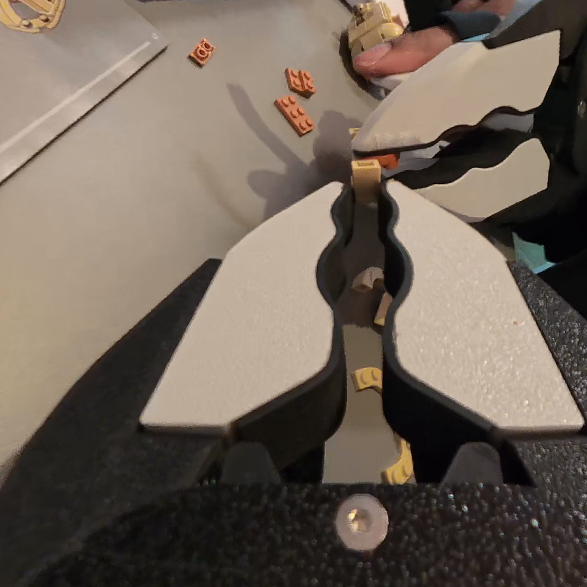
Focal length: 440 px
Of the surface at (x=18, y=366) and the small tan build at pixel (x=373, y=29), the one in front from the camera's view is the surface at (x=18, y=366).
